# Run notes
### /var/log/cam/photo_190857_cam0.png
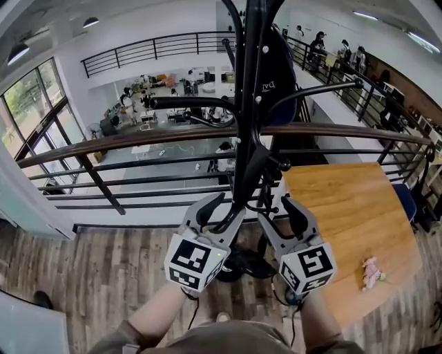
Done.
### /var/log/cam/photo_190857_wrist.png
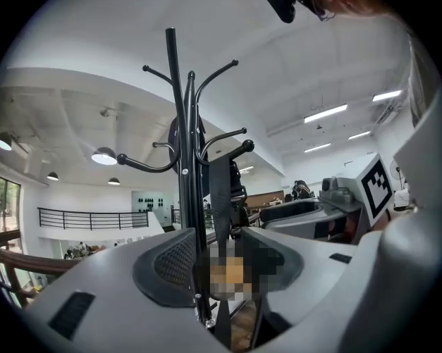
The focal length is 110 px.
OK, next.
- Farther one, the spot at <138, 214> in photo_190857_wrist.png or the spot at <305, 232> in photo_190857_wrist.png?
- My answer is the spot at <138, 214> in photo_190857_wrist.png.
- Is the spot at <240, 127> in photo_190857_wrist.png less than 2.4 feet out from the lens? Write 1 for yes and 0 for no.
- 0
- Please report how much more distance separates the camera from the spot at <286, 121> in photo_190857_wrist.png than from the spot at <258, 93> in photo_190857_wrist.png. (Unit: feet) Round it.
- The gap is 3 feet.
